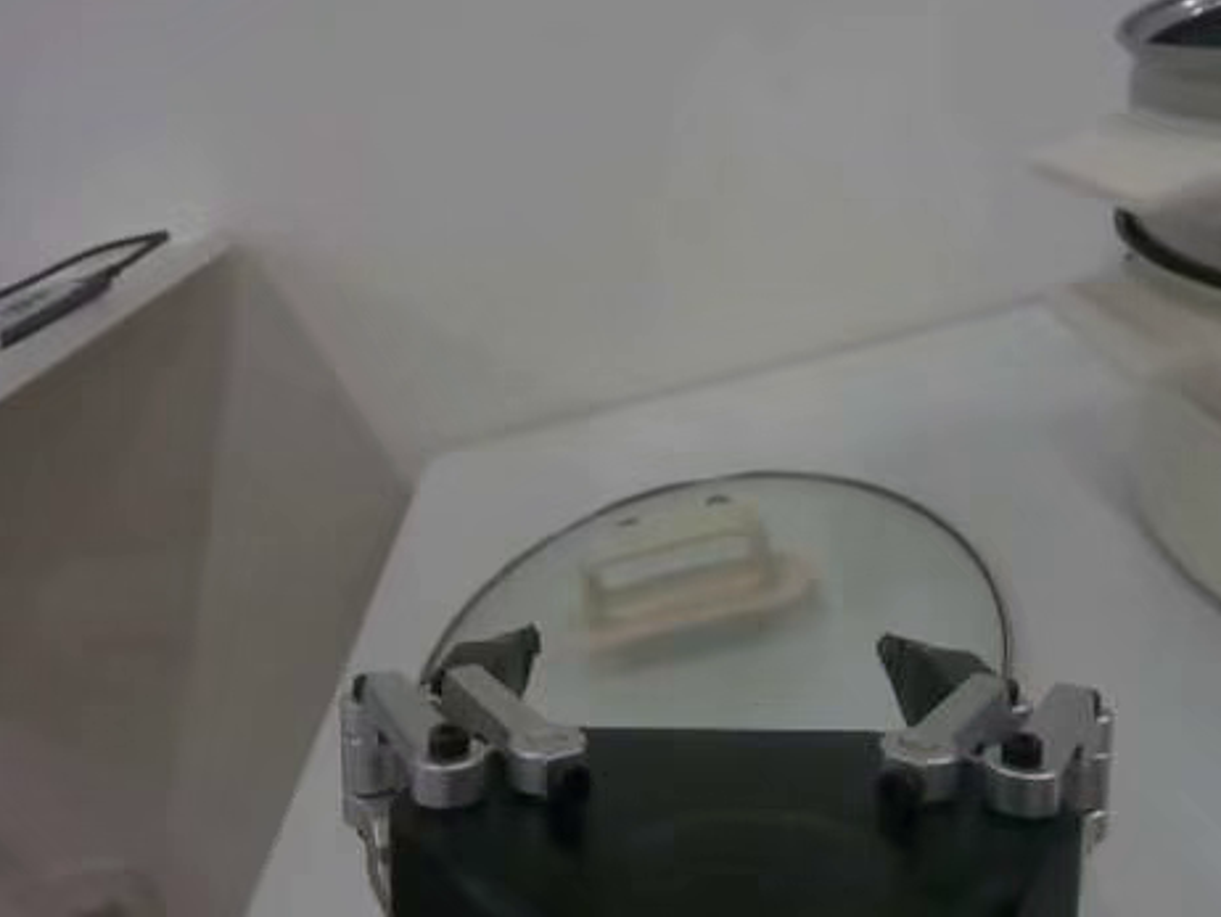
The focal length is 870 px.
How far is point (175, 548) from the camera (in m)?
0.684
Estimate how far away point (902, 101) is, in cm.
57.2
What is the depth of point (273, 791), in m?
0.807
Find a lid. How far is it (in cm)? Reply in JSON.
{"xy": [712, 601], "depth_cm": 38.0}
